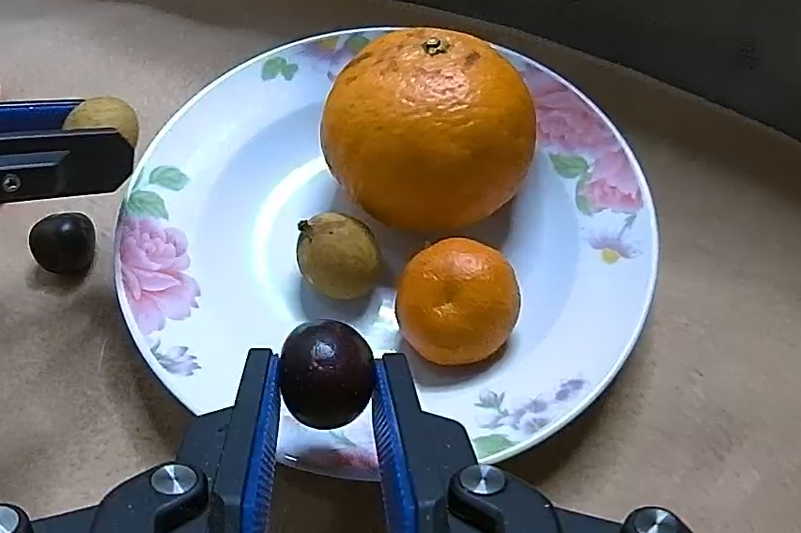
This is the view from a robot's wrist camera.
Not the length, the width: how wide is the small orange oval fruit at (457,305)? ~3.6 centimetres
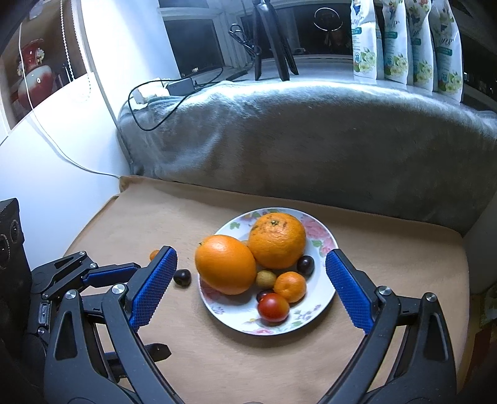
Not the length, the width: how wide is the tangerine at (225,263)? ~7.2 centimetres
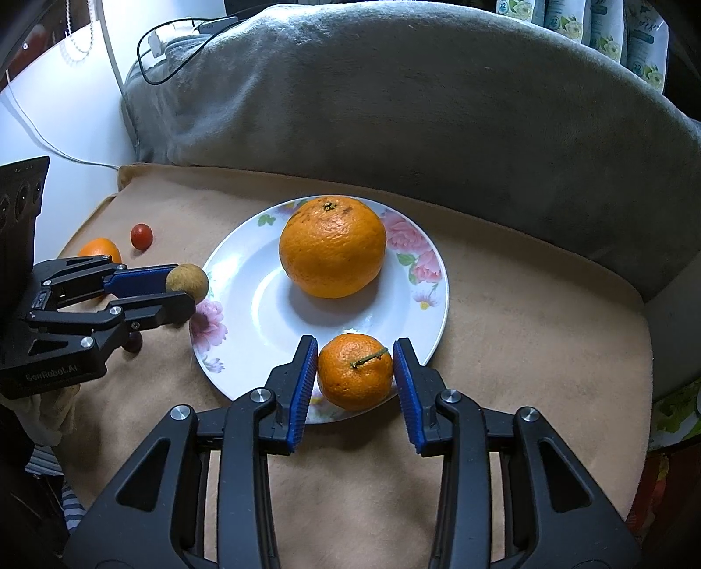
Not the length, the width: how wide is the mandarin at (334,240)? ~6.7 centimetres
